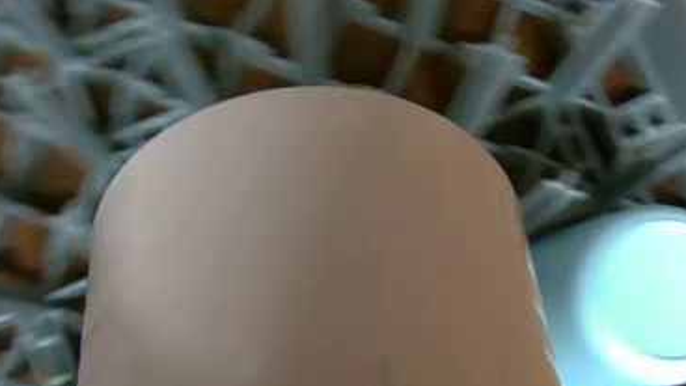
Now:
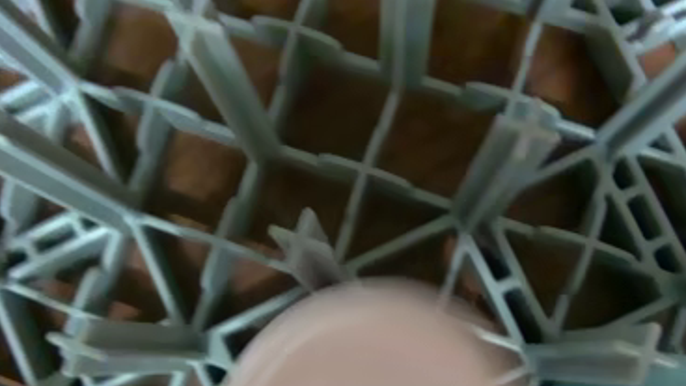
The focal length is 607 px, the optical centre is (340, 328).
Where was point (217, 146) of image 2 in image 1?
[277, 76]
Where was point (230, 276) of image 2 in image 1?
hidden
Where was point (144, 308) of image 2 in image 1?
hidden
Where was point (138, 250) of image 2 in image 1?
hidden
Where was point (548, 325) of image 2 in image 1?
hidden
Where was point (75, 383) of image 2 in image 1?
hidden
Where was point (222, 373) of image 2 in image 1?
hidden
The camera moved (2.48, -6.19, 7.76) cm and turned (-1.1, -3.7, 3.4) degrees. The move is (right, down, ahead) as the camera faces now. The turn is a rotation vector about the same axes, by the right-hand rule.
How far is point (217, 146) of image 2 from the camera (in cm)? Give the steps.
In image 1: (277, 76)
Lens distortion: small
Corrected for the turn = (277, 76) rotated by (1.1, 3.7, -3.4) degrees = (301, 67)
Disparity in x = 301 − 217 = 84 px
Pixels from centre = 301 − 340 = -39 px
Depth = (focal length × move right − pixels from centre × move ahead) / disparity = (607 × 2.48 − (-39) × 7.76) / 84 = (1505.36 − (-302.64)) / 84 = 1808 / 84 = 21.5 cm
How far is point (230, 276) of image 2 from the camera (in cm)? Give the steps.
In image 1: hidden, so can't triangulate
Depth ≈ 20.9 cm
